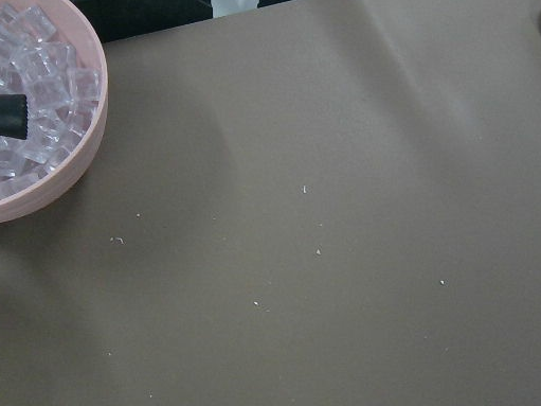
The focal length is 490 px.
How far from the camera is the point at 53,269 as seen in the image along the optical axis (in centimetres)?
40.1

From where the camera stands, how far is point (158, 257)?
16.26 inches

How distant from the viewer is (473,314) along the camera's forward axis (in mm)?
420

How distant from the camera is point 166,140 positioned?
17.84 inches

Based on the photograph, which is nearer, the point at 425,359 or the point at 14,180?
the point at 14,180

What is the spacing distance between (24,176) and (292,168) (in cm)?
21.7

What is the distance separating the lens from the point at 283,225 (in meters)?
0.434

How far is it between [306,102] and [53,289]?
0.916ft

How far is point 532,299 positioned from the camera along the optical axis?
0.430 m

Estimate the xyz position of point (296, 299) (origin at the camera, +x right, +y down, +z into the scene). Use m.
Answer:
(0.022, 0.081, 0.410)

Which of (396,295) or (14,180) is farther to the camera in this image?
(396,295)

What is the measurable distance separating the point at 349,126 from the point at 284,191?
96 millimetres

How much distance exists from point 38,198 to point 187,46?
222mm

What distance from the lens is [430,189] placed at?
0.462 m

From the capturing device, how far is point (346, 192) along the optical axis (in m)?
0.452

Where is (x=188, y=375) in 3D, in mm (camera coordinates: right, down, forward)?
(-63, 134, 381)

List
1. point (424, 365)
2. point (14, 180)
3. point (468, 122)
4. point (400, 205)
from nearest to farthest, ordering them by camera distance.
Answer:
point (14, 180), point (424, 365), point (400, 205), point (468, 122)

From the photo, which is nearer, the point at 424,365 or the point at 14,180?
the point at 14,180

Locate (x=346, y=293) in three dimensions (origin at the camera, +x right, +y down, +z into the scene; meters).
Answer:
(0.065, 0.077, 0.416)

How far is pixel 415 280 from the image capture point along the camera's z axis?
0.427 meters

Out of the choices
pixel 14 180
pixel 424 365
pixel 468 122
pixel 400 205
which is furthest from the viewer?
pixel 468 122

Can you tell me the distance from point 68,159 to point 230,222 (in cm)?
14.4

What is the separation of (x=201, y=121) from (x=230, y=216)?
3.83 inches
